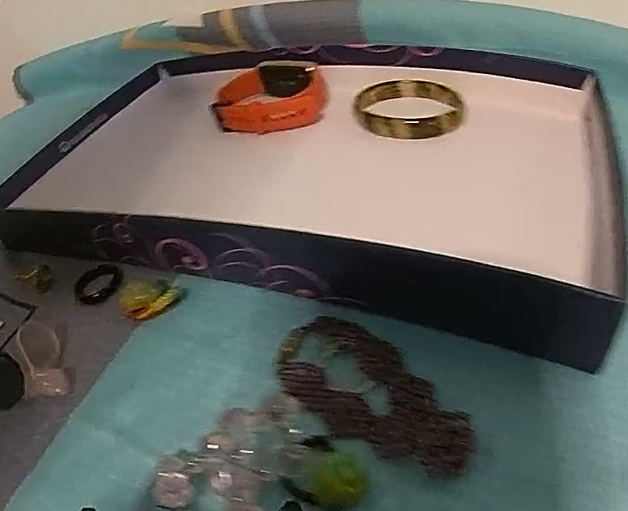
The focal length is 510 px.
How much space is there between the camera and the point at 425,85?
289 millimetres

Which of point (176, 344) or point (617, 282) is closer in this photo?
point (617, 282)

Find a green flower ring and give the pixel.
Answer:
(338, 478)

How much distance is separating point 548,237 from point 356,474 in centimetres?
12.5

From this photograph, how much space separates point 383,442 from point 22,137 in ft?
1.419

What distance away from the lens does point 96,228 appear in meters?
0.204

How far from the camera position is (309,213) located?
21.9 centimetres

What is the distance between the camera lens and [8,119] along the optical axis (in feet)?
1.605

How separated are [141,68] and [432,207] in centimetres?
36.6

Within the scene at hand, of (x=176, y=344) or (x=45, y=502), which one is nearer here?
(x=45, y=502)

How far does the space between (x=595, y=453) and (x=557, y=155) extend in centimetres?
15.7

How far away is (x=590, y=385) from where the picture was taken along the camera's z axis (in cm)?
13.8

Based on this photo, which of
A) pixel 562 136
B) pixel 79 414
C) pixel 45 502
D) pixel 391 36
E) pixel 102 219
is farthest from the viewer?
pixel 391 36

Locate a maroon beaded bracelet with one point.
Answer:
(375,395)

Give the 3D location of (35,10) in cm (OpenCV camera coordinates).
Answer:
(-29.1, -31.2, 48.7)

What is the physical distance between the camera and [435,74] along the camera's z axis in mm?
287

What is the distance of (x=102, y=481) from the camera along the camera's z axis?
5.30 inches

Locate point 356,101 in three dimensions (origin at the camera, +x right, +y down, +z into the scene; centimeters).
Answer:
(2.7, -8.7, 28.0)

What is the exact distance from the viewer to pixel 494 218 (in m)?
0.200
